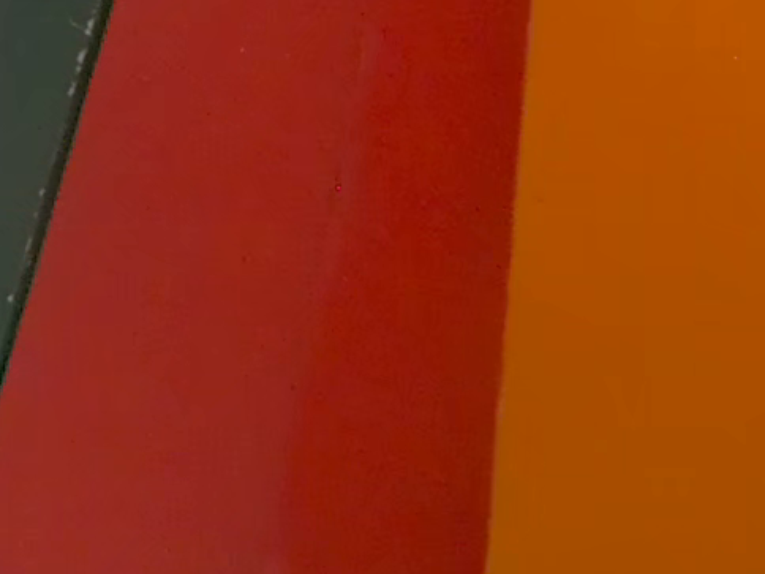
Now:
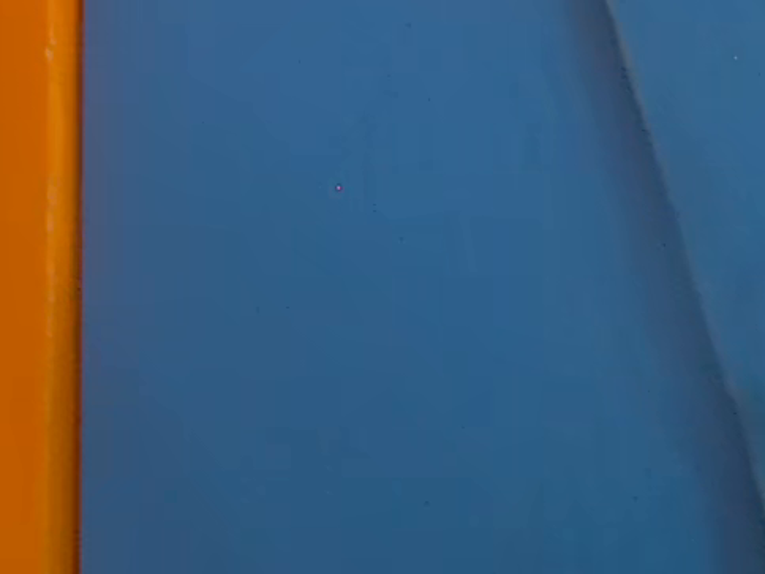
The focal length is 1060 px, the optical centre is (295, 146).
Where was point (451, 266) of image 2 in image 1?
out of view
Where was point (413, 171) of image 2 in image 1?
out of view
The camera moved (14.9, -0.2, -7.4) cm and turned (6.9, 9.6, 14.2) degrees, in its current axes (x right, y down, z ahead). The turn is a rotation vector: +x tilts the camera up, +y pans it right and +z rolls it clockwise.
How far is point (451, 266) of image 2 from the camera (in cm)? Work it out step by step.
Same point in image 1: out of view, so can't triangulate
Estimated depth ≈ 11.2 cm
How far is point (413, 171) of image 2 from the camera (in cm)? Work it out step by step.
Same point in image 1: out of view, so can't triangulate
Estimated depth ≈ 11.9 cm
